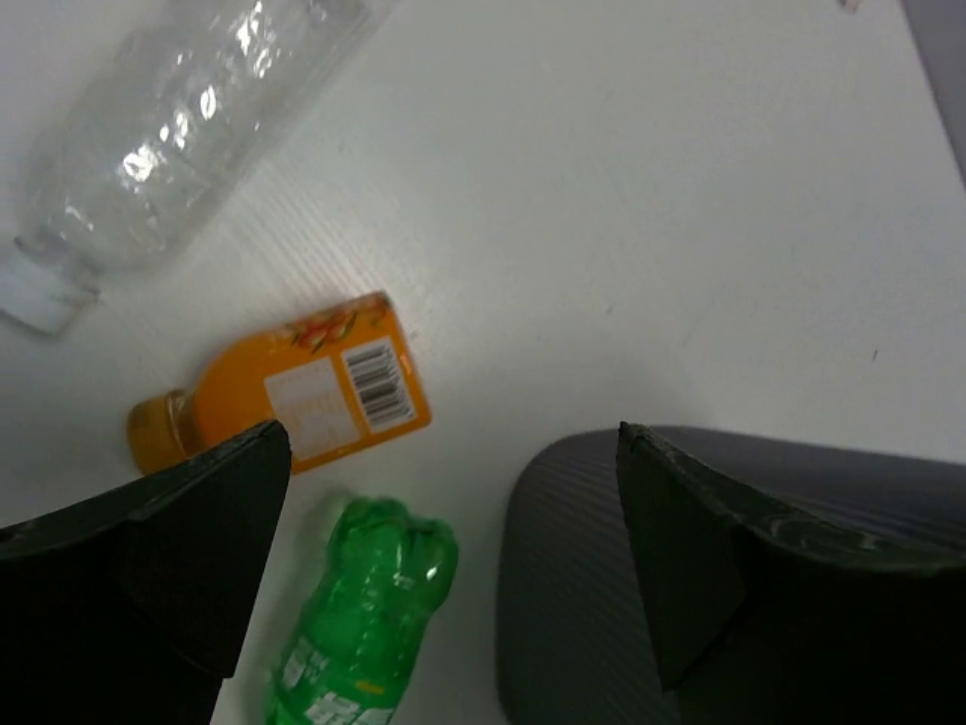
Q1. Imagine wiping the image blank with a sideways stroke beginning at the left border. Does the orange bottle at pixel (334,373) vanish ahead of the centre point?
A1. yes

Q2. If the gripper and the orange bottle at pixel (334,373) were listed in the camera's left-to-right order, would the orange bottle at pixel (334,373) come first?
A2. yes

